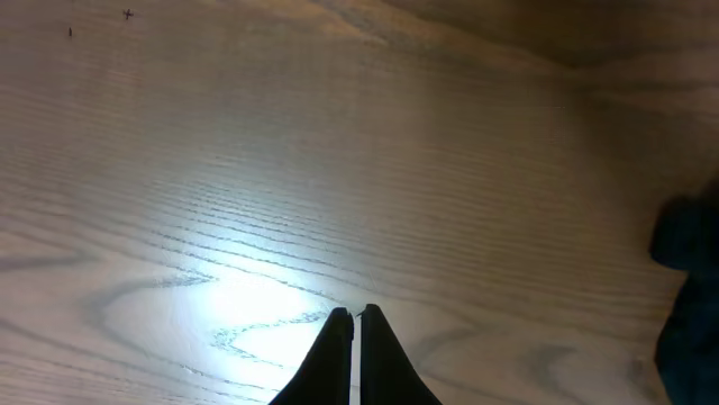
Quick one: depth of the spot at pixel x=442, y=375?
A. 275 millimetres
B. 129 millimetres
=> A.
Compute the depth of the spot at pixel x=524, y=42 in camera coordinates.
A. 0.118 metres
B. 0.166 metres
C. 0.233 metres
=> C.
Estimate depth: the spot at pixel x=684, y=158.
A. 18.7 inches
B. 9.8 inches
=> B.
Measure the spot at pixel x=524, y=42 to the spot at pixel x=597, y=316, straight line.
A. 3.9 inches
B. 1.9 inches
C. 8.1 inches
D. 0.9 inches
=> C.
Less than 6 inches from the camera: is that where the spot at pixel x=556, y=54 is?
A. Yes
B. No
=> B.
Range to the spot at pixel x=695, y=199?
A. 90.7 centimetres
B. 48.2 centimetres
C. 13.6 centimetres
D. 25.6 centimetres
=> D.
